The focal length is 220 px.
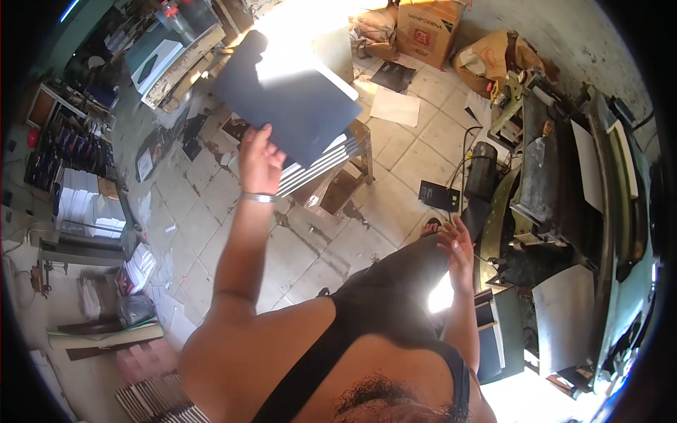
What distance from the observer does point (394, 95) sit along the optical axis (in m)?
1.133

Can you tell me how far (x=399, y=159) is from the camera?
3.628 feet

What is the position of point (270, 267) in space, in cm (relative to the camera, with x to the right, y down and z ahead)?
(-34.2, 30.7, 115.0)

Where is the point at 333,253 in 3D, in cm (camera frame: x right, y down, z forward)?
(0.7, 20.5, 107.7)

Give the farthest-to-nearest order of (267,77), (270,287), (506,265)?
(270,287)
(506,265)
(267,77)

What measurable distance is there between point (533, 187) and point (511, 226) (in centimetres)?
49.6

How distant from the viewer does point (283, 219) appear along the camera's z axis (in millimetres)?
1157

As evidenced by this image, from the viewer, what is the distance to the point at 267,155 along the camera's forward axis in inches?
15.02

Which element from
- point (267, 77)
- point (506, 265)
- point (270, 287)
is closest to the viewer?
point (267, 77)

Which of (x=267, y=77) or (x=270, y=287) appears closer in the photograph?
(x=267, y=77)

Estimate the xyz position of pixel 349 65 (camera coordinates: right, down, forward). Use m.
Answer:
(0.096, -0.832, 1.036)

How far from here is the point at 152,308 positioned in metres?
1.020

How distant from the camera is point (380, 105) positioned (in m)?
1.142

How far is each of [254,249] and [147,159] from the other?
5.464 ft

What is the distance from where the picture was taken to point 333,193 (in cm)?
90.3

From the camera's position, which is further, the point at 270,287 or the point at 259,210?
the point at 270,287

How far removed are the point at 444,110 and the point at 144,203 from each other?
2187mm

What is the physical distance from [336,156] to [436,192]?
0.764 m

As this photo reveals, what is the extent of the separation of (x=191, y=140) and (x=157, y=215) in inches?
23.60

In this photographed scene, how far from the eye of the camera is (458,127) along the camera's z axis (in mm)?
1061

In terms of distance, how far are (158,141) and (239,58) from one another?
1.592 m

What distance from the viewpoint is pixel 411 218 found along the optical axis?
106.4 cm
